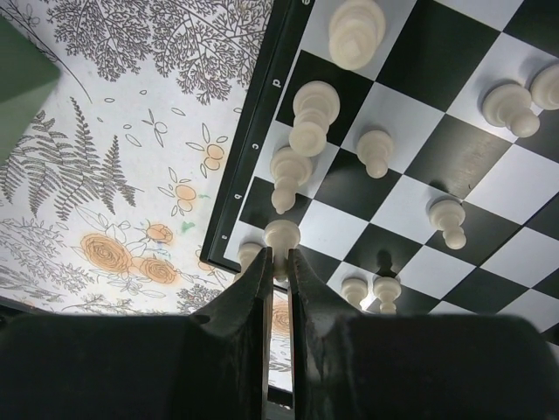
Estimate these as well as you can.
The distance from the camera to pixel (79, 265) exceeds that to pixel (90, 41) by 109 mm.
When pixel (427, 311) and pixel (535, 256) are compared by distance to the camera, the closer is pixel (535, 256).
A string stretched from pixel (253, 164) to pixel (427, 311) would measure 139 mm.
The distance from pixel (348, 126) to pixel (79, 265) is 241 mm.
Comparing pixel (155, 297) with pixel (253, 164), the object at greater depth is pixel (155, 297).
